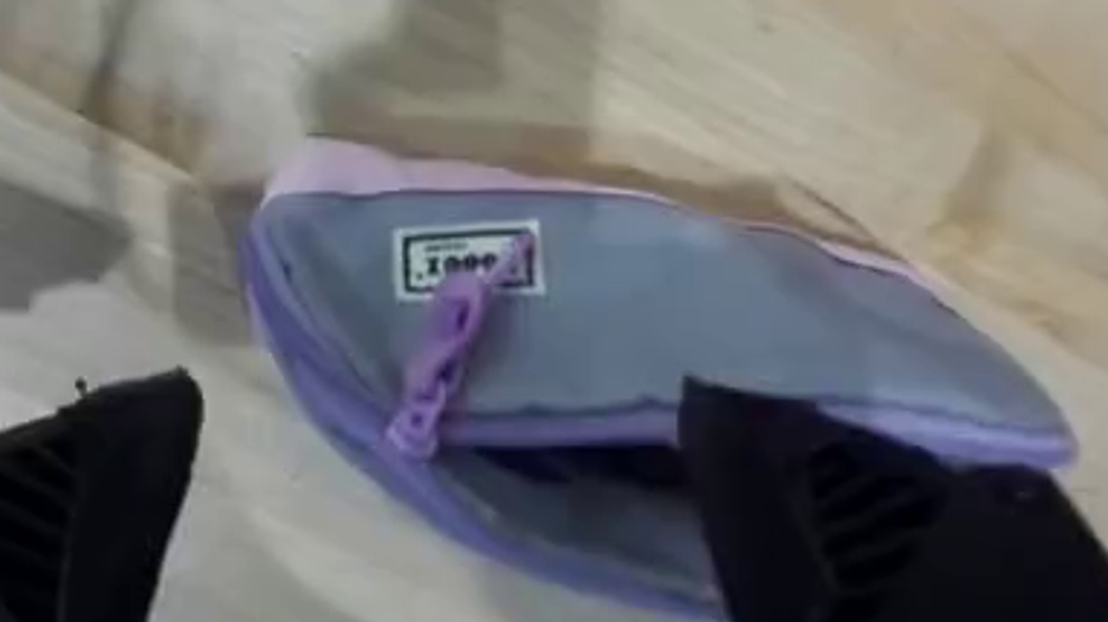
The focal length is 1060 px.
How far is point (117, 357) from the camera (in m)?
0.340
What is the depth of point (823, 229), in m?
0.335
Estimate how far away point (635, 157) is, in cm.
32.6
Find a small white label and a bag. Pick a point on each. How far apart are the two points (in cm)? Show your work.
Small white label: pixel (438, 250), depth ≈ 28.0 cm
Bag: pixel (496, 308), depth ≈ 27.0 cm
Difference in the image plane ≈ 2.1 cm
Depth difference = 28.0 - 27.0 = 1.0 cm
Total distance = sqrt(difference in the image plane^2 + depth difference^2) = sqrt(2.1^2 + 1.0^2) = 2.3 cm
